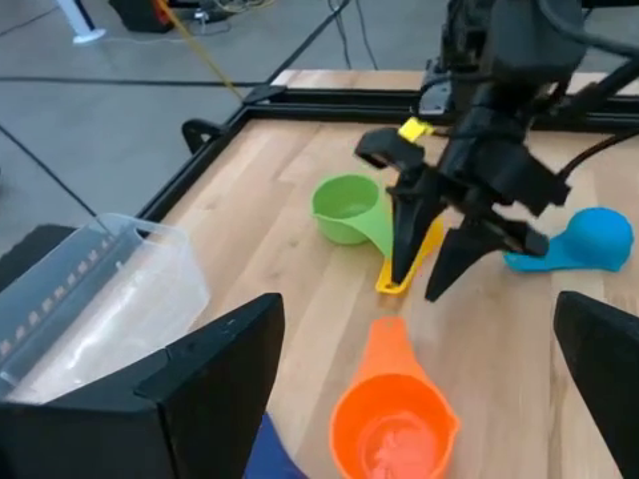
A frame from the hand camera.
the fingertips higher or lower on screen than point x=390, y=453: higher
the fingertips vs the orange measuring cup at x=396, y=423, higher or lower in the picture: higher
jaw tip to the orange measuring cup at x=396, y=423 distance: 27 cm
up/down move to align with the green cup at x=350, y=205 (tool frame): down by 8 cm
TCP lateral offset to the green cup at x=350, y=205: left by 5 cm
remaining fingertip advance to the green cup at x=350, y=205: 40 cm
